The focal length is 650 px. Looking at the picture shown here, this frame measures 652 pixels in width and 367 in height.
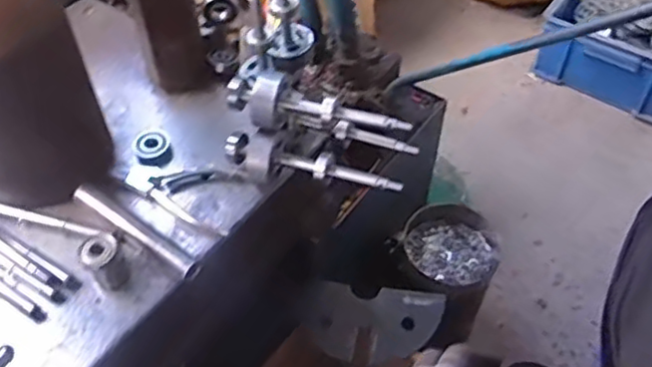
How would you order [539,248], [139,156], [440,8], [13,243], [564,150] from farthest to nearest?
1. [440,8]
2. [564,150]
3. [539,248]
4. [139,156]
5. [13,243]

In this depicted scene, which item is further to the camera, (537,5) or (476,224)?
(537,5)

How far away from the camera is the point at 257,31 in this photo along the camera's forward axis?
2.114ft

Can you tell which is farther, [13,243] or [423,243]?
[423,243]

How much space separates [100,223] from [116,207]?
20 mm

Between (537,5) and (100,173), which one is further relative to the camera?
(537,5)

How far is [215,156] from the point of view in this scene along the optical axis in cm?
63.5

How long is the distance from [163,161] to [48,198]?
0.358 ft

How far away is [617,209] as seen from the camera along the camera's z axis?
1.138 metres

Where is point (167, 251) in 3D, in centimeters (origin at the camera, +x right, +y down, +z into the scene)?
(-13.3, 5.7, 55.3)

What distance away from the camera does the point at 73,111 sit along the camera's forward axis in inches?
22.74

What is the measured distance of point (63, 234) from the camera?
574 millimetres

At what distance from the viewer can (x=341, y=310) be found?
0.789 m

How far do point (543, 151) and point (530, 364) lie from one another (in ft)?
1.396

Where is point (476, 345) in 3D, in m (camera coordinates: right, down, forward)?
(0.221, 0.238, 0.977)

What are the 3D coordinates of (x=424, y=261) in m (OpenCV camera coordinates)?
(0.131, 0.104, 0.879)

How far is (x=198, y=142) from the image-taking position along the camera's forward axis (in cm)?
65.1

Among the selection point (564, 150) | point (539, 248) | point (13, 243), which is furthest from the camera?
point (564, 150)

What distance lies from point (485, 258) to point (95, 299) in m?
0.525

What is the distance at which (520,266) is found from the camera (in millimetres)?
1086

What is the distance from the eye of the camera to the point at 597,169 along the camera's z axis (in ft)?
3.964

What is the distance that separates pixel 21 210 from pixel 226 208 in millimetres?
184

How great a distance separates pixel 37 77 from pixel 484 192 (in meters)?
0.839
